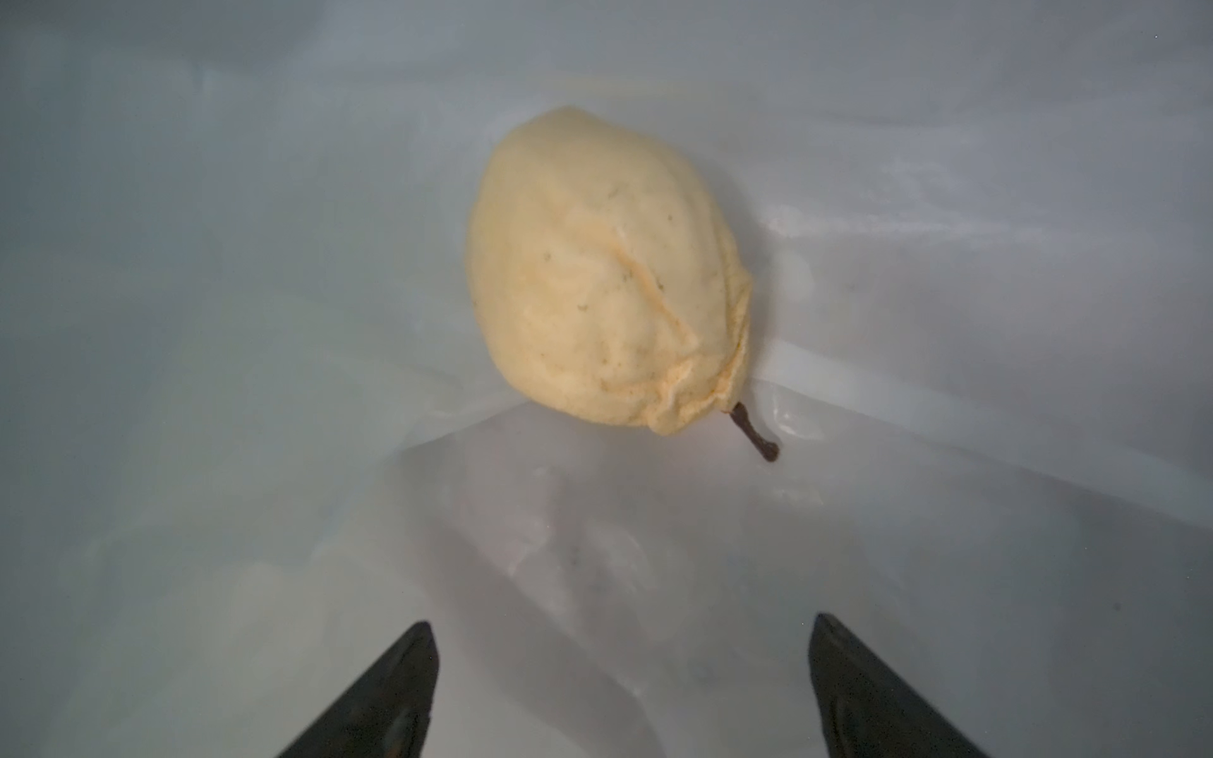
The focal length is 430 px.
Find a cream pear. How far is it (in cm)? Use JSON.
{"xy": [607, 275], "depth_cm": 9.4}
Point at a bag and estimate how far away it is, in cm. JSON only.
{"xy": [196, 329], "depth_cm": 23.4}
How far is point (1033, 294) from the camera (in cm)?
11.6
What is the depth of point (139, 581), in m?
0.210
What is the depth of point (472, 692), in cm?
14.7
